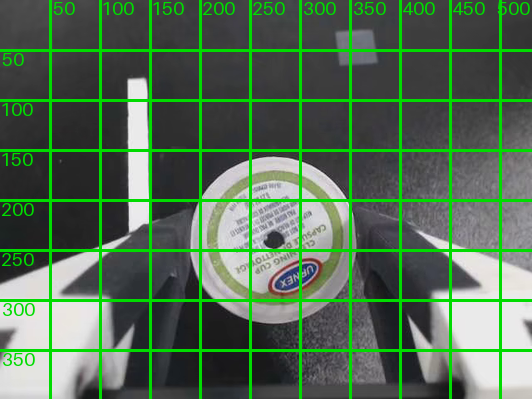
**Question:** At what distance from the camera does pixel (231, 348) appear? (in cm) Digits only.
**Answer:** 21.4

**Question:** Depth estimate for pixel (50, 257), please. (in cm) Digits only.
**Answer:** 22.2

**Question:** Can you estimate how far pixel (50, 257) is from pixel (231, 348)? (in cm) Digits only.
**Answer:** 8.5

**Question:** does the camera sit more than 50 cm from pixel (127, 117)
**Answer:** no

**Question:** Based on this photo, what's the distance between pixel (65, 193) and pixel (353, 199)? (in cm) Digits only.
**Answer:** 12.5

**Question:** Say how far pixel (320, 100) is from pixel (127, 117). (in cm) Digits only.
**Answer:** 8.9

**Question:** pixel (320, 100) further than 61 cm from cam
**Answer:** no

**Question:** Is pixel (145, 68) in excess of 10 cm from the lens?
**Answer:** yes

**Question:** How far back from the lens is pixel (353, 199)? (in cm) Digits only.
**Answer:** 23.4

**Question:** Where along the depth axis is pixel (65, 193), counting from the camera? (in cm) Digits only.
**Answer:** 23.0

